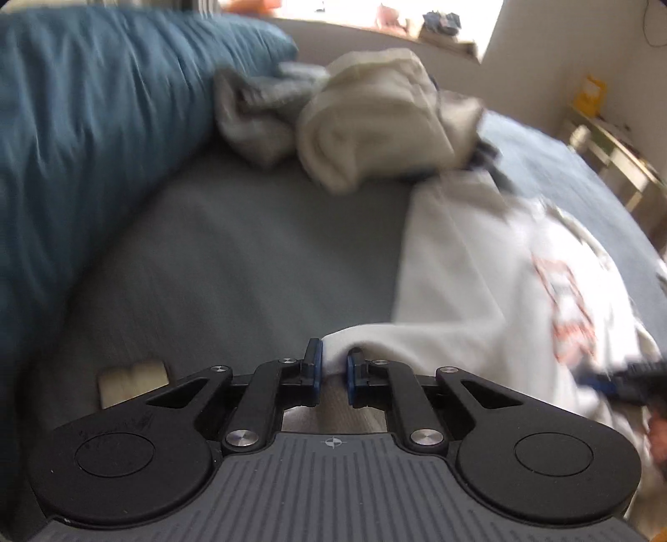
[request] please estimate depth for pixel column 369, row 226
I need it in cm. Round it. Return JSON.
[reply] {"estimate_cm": 36}
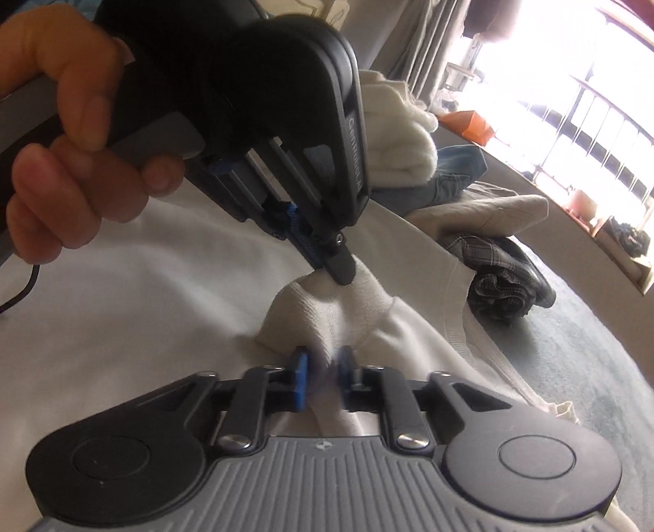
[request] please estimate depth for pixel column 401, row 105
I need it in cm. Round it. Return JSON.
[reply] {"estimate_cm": 27}
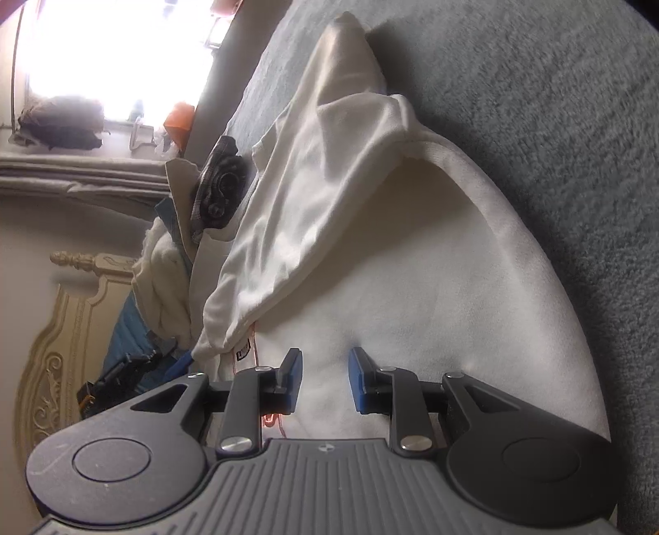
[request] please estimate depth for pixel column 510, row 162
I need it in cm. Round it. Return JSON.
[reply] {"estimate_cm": 9}
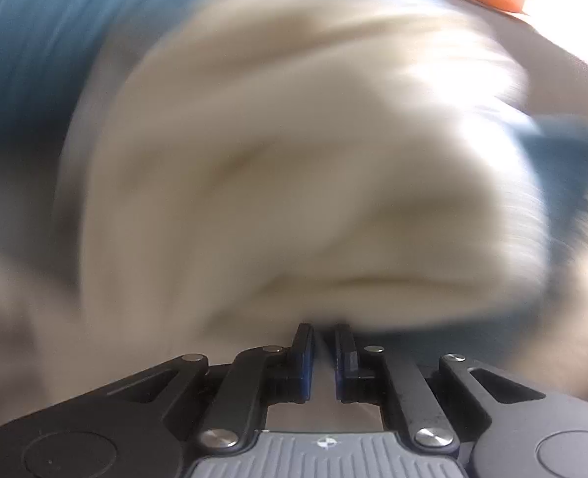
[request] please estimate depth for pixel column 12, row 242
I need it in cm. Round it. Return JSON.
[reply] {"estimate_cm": 26}
